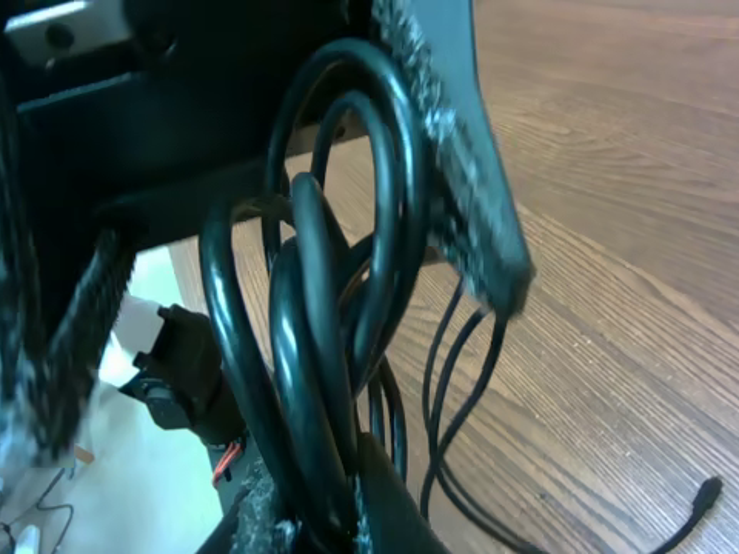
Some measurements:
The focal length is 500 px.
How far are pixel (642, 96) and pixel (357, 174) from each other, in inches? About 15.2in.
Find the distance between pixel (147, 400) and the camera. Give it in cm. About 40.0cm.
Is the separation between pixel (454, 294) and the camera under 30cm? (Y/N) N.
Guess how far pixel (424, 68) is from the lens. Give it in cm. About 9.0cm.
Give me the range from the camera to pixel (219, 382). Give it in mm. About 431mm.
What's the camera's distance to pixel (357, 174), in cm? About 77.1cm.
